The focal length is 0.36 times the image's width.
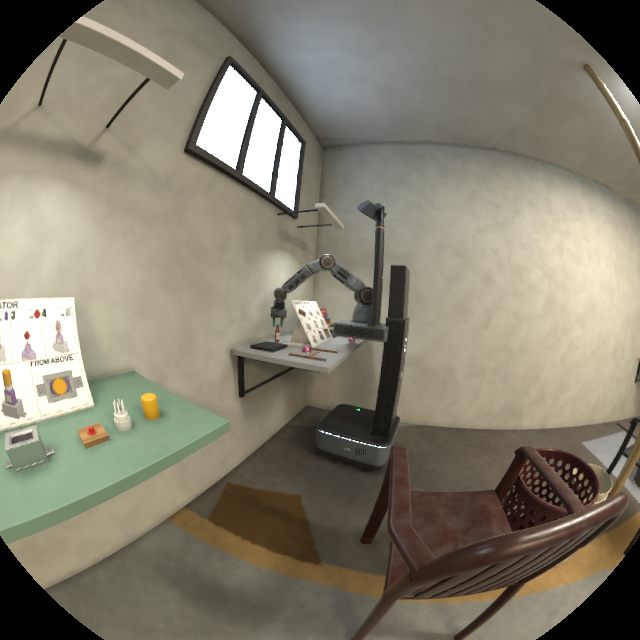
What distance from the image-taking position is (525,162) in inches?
49.96

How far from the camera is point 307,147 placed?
1.698 m

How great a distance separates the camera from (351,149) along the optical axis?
1.911 meters

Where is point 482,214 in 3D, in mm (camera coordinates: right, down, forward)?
(1423, -924, 1544)

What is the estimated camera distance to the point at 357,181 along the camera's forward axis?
6.313ft

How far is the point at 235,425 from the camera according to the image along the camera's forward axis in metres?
1.216

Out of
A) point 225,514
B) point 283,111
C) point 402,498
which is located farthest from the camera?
point 283,111

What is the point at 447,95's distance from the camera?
958 millimetres

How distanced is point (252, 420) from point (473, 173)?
2741 mm

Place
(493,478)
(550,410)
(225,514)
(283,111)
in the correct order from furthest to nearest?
(550,410), (283,111), (493,478), (225,514)

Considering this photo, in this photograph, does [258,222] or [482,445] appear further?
[482,445]

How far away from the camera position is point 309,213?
190.8 cm

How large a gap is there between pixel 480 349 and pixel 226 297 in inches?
76.56

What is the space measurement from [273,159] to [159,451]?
163.0 cm

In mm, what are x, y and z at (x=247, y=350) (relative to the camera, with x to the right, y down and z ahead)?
(-373, 157, 1151)

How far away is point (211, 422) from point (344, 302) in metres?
1.715

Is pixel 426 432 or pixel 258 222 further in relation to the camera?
pixel 426 432

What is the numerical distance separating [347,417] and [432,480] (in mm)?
749

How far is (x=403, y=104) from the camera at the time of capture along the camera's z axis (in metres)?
1.198

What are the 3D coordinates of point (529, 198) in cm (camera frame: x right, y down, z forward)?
(195.9, -113.6, 132.7)

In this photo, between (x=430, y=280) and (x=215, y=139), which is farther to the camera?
(x=430, y=280)

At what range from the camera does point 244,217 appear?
3.756 ft

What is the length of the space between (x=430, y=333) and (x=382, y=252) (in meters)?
0.970
